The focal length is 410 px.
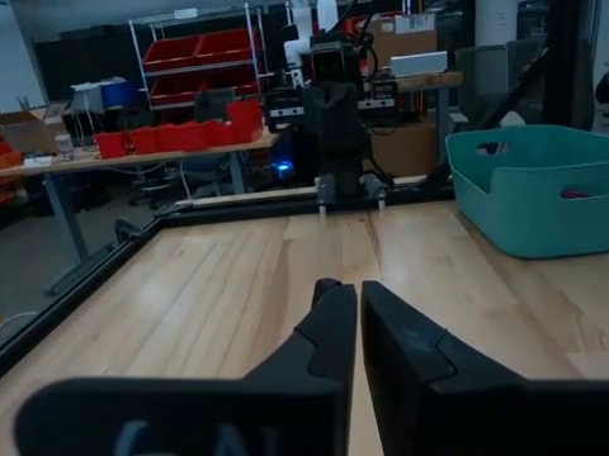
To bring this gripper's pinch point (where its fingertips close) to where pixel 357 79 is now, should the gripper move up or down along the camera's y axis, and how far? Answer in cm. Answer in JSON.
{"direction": "up", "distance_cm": 23.2}

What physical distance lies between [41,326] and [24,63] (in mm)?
5056

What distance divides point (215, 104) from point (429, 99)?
6.125 feet

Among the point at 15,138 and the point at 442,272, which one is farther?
the point at 15,138

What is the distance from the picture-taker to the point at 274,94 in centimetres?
60.3

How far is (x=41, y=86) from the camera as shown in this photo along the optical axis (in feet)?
14.675

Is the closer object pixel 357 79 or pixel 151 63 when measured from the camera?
pixel 357 79

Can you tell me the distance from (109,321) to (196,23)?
443.3cm

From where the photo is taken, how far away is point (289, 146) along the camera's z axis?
3.491 meters

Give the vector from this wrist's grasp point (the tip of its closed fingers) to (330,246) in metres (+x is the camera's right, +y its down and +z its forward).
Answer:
(0.024, 0.008, 0.509)

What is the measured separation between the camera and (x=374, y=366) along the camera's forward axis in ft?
0.294

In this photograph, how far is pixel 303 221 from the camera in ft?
2.427

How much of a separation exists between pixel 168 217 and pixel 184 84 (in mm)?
3797

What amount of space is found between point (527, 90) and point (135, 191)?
444.5 centimetres

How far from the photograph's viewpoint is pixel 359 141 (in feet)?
2.297

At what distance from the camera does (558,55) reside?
0.634 metres

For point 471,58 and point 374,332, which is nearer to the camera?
point 374,332

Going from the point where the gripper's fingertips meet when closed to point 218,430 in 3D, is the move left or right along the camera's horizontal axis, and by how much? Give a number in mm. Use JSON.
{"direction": "left", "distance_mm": 23}

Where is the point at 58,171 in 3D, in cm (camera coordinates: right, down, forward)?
(-134.5, -31.0, 231.8)

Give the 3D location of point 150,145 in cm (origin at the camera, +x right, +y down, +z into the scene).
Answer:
(-81.6, -44.2, 222.8)

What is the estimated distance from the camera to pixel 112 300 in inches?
21.28

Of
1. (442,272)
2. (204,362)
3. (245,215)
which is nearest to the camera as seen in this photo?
(204,362)

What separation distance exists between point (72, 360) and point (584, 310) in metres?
0.515

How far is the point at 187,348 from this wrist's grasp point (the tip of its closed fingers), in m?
0.354

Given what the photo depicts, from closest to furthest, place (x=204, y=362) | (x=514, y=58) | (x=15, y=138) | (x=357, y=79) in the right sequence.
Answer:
(x=204, y=362) < (x=357, y=79) < (x=514, y=58) < (x=15, y=138)

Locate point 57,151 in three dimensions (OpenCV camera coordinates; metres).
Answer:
(-1.488, -0.464, 2.552)

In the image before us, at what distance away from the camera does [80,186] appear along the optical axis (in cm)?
433.8
